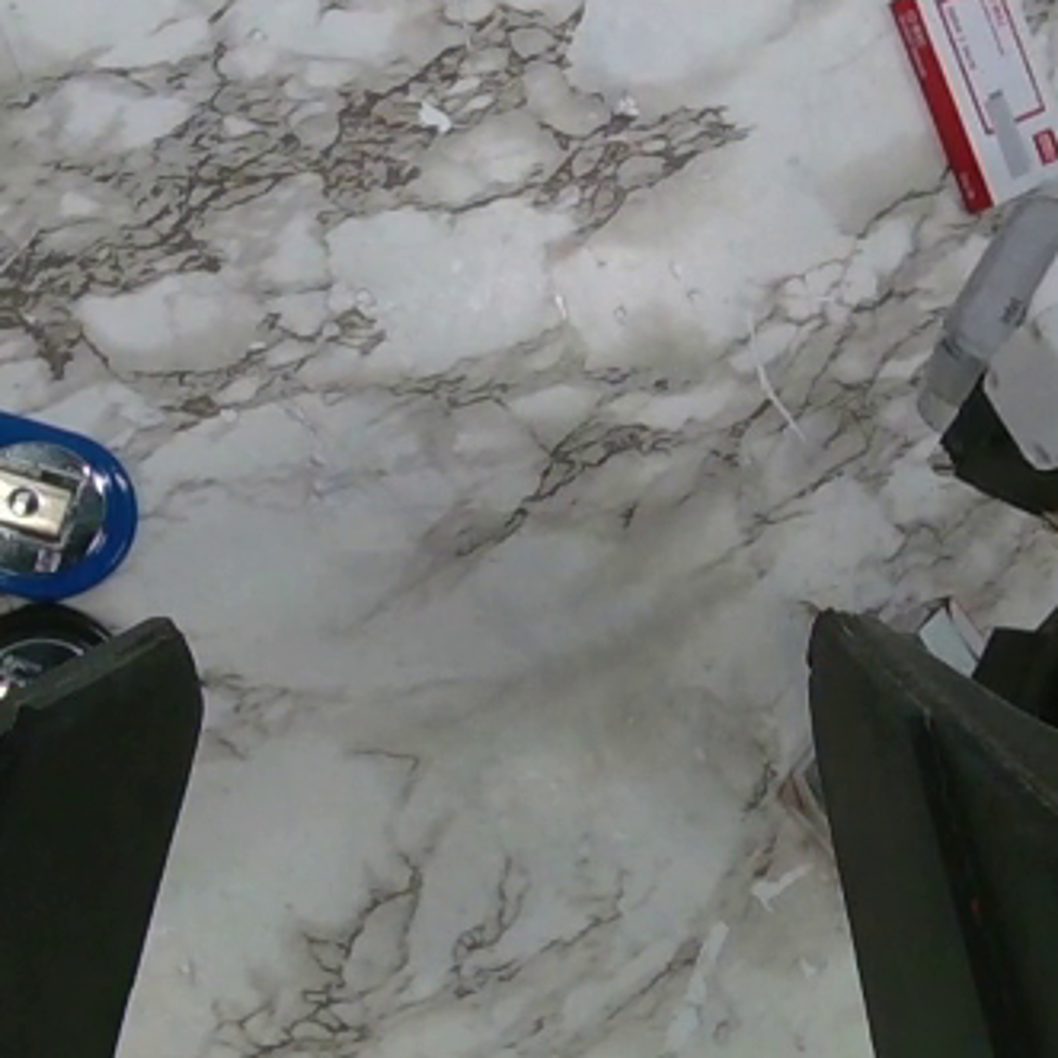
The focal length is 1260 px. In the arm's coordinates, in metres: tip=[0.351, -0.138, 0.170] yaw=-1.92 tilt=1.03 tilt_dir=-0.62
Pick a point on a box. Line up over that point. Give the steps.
Box: pixel (966, 36)
Going straight down, the gripper lands at: (259, 628)
Error right in the image ≈ 0.203 m
Error up in the image ≈ 0.172 m
Image right, in the arm's axes = (cos(yaw), sin(yaw)) = (cos(-1.92), sin(-1.92)) = (-0.342, -0.940)
Image up, in the arm's axes = (-sin(yaw), cos(yaw)) = (0.940, -0.342)
Move = error right × image right + error up × image up = 0.203 × (-0.342, -0.940) + 0.172 × (0.940, -0.342) = (0.092, -0.250) m
New position = tip + move = (0.351, -0.138) + (0.092, -0.250) = (0.443, -0.388) m
Distance to move = √(0.092² + (-0.250)²) = 0.266 m
Lined up before moving (within 0.02 m)? 0.266 ≥ 0.02, so no
